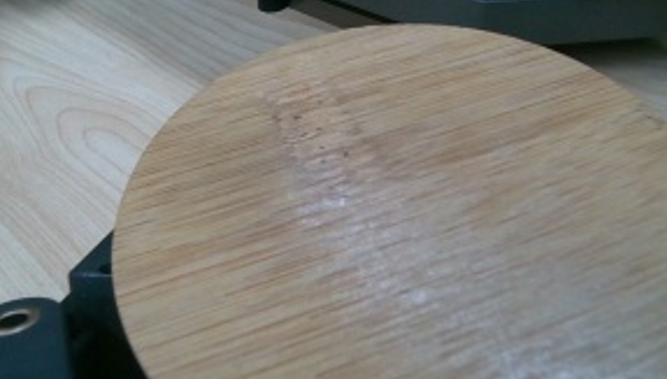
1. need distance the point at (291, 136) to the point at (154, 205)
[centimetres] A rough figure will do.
roughly 2 centimetres
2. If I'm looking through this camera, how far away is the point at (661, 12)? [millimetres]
roughly 182 millimetres
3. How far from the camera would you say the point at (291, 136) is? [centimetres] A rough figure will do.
roughly 6 centimetres
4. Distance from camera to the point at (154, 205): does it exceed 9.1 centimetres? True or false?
false
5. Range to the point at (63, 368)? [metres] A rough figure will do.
roughly 0.06 metres
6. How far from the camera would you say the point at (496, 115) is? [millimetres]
roughly 63 millimetres
